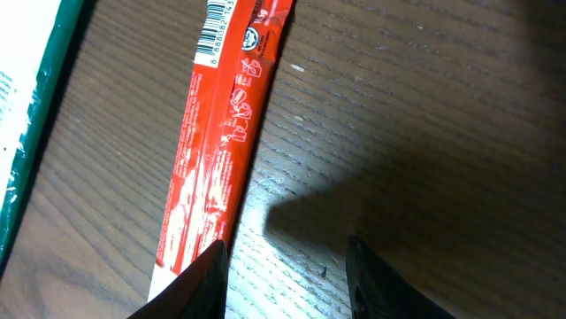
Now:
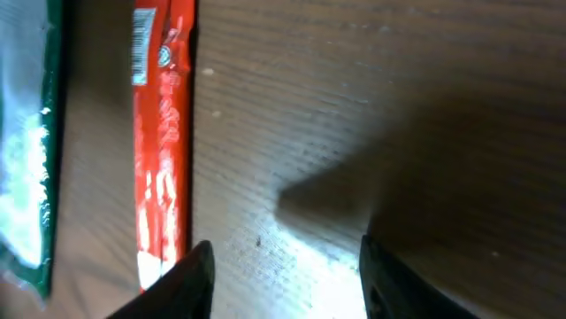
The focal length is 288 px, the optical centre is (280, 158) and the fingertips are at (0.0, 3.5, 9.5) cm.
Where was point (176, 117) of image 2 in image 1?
[247, 115]
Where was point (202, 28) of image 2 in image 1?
[297, 16]
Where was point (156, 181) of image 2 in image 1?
[201, 185]
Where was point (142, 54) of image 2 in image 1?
[219, 32]
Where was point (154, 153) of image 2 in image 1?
[206, 153]
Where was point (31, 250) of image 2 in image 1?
out of view
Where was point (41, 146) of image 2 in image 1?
[25, 114]
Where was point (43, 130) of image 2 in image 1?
[33, 96]
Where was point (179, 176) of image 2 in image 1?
[234, 185]
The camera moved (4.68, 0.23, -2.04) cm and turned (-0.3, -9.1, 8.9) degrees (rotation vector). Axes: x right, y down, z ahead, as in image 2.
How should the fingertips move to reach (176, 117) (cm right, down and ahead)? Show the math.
Match in image 1: (247, 115)
Lens distortion: small
Without the rotation = (247, 115) rotated by (0.3, 9.1, -8.9) degrees = (286, 116)
Shift in x = 286 - 176 = 110 px
Pixels from centre = 286 - 280 = 6 px
Depth = (focal length · move right - pixels from centre · move ahead) / shift = (288 · 4.68 - 6 · (-2.04)) / 110 = (1347.84 - (-12.24)) / 110 = 1360.08 / 110 = 12.4 cm
Right of the camera = (x - centre x) · depth / focal length = (176 - 280) · 12.4 / 288 = -4.5 cm
Down from the camera = (y - centre y) · depth / focal length = (117 - 158) · 12.4 / 288 = -1.8 cm
Offset = (right, down, depth) - fingertips = (-4.5, -1.8, 12.4) - (0.0, 3.5, 9.5) = (-4.5, -5.3, 2.9) cm
Between the fingers? no
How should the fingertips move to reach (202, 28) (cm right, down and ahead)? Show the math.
Match in image 1: (297, 16)
Lens distortion: small
Without the rotation = (297, 16) rotated by (0.3, 9.1, -8.9) degrees = (321, 7)
Shift in x = 321 - 202 = 119 px
Pixels from centre = 321 - 280 = 41 px
Depth = (focal length · move right - pixels from centre · move ahead) / shift = (288 · 4.68 - 41 · (-2.04)) / 119 = (1347.84 - (-83.64)) / 119 = 1431.48 / 119 = 12.0 cm
Right of the camera = (x - centre x) · depth / focal length = (202 - 280) · 12.0 / 288 = -3.2 cm
Down from the camera = (y - centre y) · depth / focal length = (28 - 158) · 12.0 / 288 = -5.4 cm
Offset = (right, down, depth) - fingertips = (-3.2, -5.4, 12.0) - (0.0, 3.5, 9.5) = (-3.2, -8.9, 2.5) cm
Between the fingers? no
